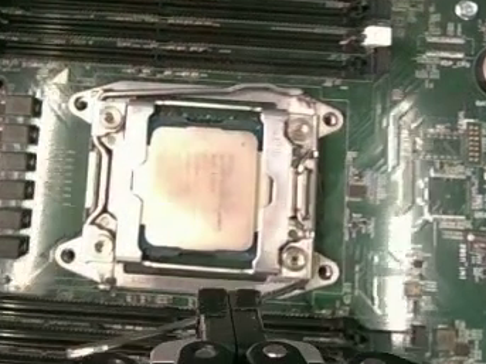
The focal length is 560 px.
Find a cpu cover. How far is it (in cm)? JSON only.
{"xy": [302, 177], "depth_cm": 20.3}
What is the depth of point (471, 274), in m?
0.205
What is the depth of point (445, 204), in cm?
20.8
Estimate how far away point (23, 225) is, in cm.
20.4
